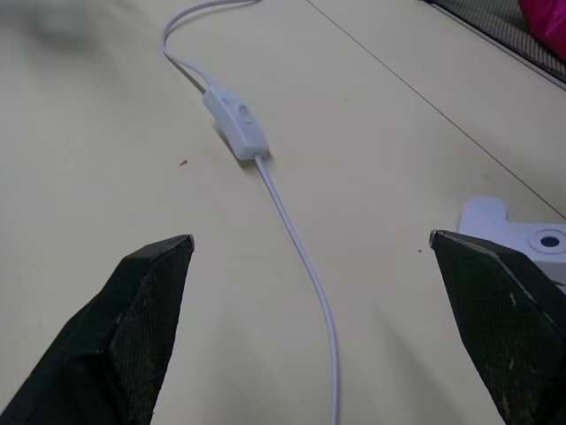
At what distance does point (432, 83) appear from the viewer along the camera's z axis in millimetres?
346

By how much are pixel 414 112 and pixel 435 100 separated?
0.117 ft

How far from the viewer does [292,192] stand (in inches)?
9.29

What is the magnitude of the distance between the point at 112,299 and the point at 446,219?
231 millimetres

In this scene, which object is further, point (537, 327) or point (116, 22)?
point (116, 22)

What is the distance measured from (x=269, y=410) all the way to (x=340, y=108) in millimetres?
240

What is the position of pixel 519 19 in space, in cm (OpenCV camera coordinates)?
(31.4, -25.2, 45.0)

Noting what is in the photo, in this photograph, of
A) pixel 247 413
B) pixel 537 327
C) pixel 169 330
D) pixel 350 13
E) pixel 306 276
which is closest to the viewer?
pixel 537 327

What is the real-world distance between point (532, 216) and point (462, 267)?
0.219 metres

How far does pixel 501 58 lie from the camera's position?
39.5cm

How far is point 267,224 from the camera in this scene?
0.217 m

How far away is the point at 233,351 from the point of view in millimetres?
155

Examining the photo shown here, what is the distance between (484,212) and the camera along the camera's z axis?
231mm

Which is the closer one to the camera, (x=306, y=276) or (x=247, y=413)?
(x=247, y=413)

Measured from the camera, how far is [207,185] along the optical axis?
232mm

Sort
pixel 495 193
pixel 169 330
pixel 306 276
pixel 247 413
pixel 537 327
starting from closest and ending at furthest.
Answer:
pixel 537 327 < pixel 169 330 < pixel 247 413 < pixel 306 276 < pixel 495 193

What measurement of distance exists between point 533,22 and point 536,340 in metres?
0.496

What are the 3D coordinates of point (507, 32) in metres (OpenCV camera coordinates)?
(0.281, -0.221, 0.423)

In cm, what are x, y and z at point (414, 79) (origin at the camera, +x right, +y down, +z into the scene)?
(13.7, -13.4, 34.8)

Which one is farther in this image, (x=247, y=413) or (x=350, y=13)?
(x=350, y=13)

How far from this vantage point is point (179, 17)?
0.362 m

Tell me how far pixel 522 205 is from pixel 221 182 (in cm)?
22.3

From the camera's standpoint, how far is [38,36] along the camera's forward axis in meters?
0.313
